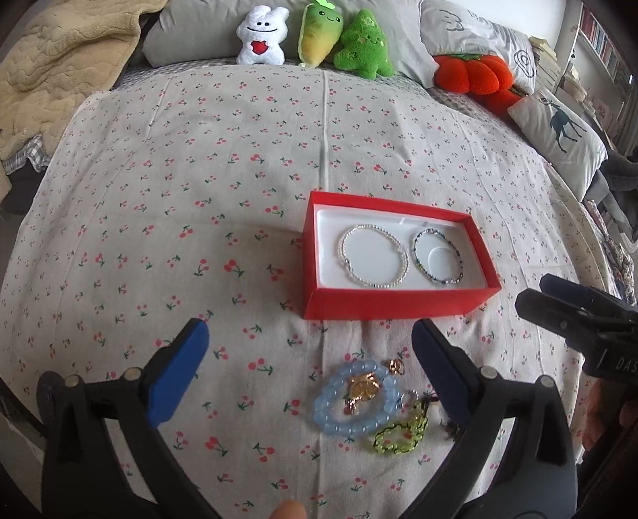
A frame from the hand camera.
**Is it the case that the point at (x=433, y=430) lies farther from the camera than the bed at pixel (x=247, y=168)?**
No

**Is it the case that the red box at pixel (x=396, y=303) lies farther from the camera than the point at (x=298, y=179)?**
No

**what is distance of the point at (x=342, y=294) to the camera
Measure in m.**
0.161 m

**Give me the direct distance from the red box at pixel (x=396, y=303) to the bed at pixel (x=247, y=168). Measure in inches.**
8.7 in

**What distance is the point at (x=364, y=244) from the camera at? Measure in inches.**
8.2 in

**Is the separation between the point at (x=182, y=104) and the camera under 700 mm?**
Yes

